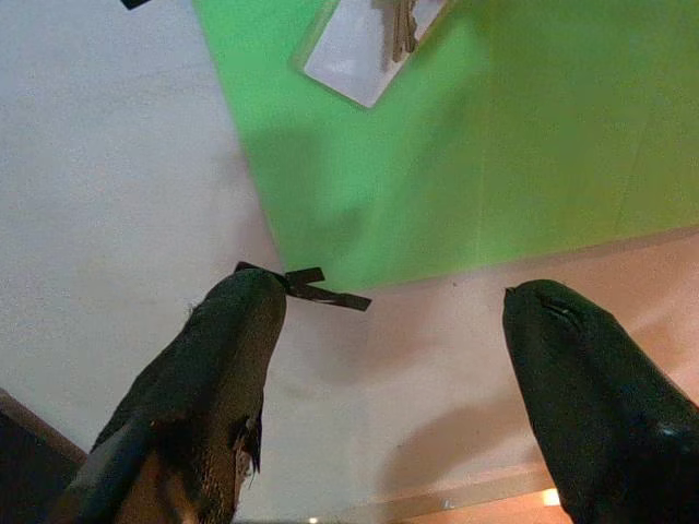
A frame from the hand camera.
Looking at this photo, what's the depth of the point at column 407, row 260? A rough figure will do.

37 cm.

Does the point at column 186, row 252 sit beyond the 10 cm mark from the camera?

Yes.

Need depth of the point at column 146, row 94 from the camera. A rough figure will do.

26 cm.

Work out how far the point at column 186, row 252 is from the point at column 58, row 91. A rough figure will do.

13 cm.

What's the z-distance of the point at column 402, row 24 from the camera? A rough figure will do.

25 cm.

